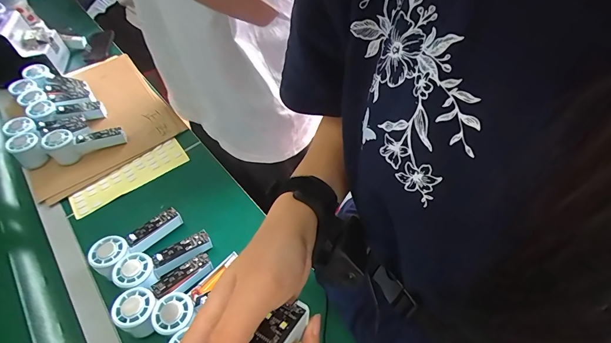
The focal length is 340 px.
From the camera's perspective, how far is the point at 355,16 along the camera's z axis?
20.8 cm

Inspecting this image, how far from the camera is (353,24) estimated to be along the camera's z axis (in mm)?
209

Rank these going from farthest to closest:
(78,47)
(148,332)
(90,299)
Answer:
(78,47) → (90,299) → (148,332)

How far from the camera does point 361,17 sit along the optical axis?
0.207 m

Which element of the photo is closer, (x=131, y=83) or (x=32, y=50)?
(x=32, y=50)

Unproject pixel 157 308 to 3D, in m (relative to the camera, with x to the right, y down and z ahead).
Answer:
(-0.210, 0.193, 0.476)

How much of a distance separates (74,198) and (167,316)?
350mm

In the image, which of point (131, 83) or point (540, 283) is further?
point (131, 83)

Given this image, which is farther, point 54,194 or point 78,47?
point 78,47

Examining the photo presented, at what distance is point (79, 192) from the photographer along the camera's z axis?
0.661 meters

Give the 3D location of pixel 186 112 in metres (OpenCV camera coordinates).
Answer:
(-0.271, -0.134, 0.766)

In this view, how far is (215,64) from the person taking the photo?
760 mm

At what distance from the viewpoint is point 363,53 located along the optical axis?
22.1 centimetres

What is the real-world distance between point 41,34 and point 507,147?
1.121 m

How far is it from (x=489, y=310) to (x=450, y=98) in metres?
0.121

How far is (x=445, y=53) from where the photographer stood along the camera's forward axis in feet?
0.556

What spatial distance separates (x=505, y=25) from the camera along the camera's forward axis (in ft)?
0.495

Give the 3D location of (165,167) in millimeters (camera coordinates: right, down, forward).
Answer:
(-287, -8, 693)

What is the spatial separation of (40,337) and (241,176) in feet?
1.548

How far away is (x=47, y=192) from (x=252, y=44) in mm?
495

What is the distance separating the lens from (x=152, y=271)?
0.514 m

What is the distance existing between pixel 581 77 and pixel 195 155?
68.4 centimetres

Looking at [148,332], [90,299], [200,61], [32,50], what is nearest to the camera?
[148,332]
